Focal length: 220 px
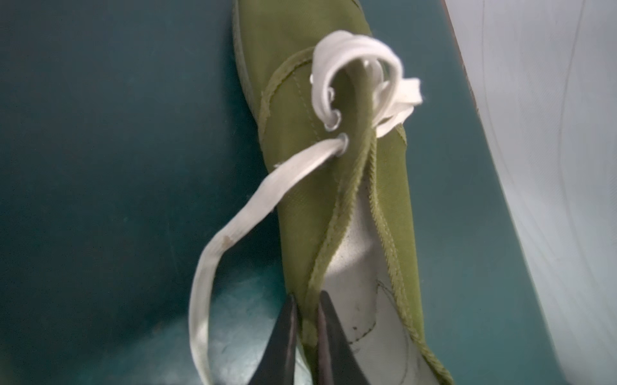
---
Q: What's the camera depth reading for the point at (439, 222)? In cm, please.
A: 21.9
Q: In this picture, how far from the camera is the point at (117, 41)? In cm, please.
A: 11.0
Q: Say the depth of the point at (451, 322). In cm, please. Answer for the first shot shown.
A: 20.6
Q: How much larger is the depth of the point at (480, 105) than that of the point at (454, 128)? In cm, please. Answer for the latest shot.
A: 6.5
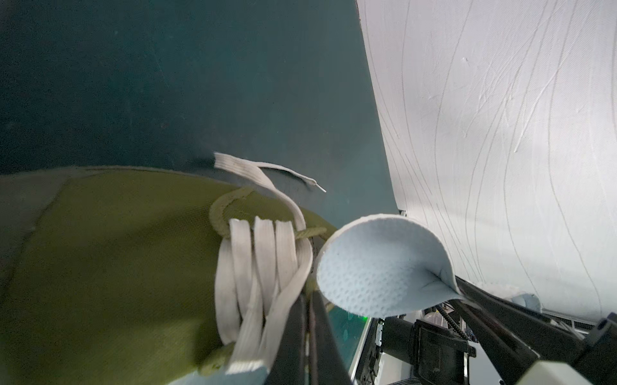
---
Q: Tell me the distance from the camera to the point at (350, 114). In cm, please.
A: 35.5
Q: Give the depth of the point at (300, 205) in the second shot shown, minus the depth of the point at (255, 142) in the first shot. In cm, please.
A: 10.9
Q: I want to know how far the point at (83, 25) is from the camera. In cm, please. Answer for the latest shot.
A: 11.2
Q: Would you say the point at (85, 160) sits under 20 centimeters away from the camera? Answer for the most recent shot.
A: Yes.
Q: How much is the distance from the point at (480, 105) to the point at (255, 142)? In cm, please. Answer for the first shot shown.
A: 36.1
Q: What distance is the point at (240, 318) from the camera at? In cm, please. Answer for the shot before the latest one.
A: 12.0
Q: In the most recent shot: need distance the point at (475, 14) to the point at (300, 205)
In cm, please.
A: 42.7
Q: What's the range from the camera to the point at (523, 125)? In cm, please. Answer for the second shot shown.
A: 39.4
